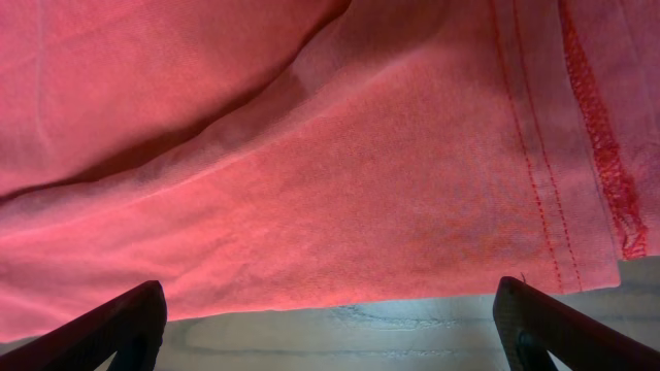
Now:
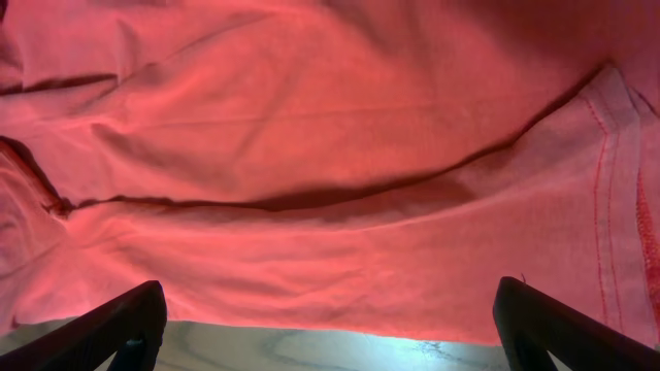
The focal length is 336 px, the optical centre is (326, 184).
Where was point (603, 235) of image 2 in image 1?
[525, 113]
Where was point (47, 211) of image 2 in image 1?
out of view
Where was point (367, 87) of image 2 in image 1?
out of view
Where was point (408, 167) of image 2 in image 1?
[235, 76]
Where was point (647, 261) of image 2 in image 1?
[594, 139]
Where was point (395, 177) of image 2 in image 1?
[224, 96]
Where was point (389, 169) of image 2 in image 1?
[212, 86]
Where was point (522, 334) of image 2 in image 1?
on the gripper
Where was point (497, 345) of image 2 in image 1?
[421, 296]
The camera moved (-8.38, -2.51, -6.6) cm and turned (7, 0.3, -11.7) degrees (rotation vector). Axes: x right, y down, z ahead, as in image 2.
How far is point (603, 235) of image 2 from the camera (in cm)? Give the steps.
Same point in image 1: (525, 113)
Lens distortion: small
With the camera's turn undone = (525, 113) rotated by (-7, -0.3, 11.7) degrees = (526, 196)
Shift in x = 526 - 603 = -77 px
Pixels from centre = 526 - 326 = 200 px
Depth = (focal length * move right - pixels from centre * move ahead) / shift = (336 * (-8.38) - 200 * (-6.6)) / (-77) = (-2815.68 - (-1320)) / (-77) = -1495.68 / (-77) = 19.4 cm
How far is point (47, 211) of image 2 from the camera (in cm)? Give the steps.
Same point in image 1: out of view, so can't triangulate
Depth ≈ 33.4 cm
